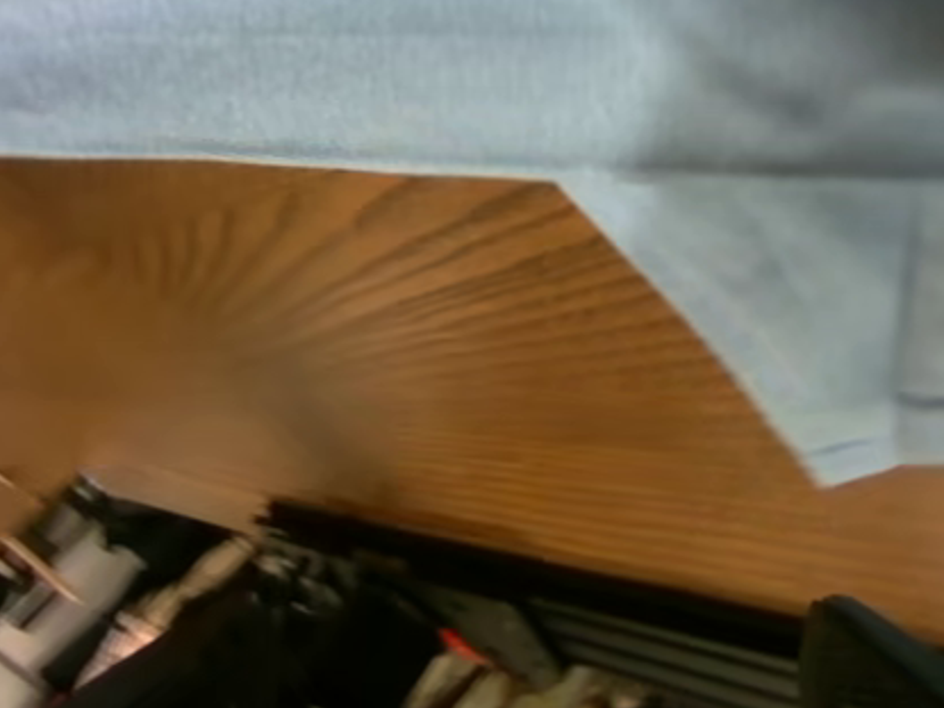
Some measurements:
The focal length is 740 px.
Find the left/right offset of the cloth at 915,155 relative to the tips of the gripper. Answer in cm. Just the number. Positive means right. 7.7
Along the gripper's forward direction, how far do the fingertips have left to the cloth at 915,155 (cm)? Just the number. 8.2
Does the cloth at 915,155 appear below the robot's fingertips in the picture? no
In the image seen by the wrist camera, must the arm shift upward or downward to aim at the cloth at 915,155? up
